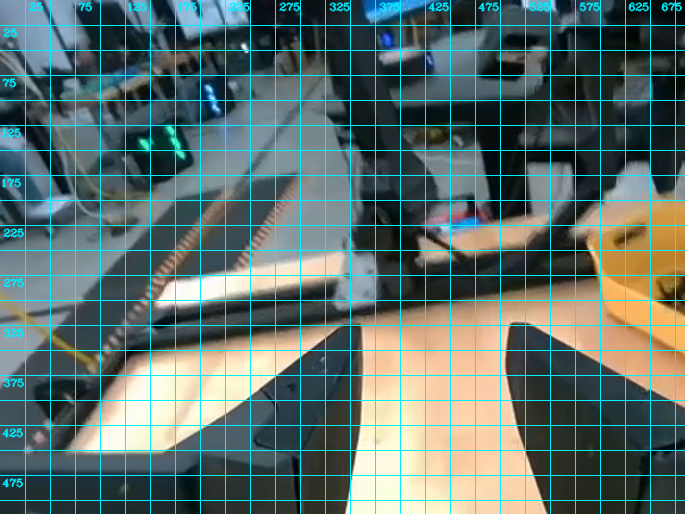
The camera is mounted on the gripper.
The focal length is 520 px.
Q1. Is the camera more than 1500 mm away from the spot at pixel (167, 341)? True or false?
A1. False

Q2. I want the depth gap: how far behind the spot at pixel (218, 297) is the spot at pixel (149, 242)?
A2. About 2792 mm

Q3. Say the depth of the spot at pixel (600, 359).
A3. About 458 mm

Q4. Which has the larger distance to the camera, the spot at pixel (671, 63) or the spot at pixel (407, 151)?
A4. The spot at pixel (407, 151)

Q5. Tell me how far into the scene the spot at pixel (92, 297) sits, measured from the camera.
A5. About 3023 mm

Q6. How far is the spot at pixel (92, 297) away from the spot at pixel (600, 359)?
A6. About 3045 mm

